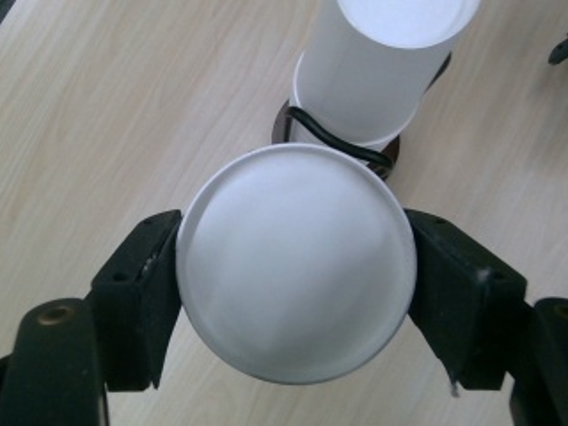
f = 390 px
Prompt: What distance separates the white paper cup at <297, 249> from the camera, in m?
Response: 0.087 m

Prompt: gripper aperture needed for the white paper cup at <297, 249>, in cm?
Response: 5.3 cm

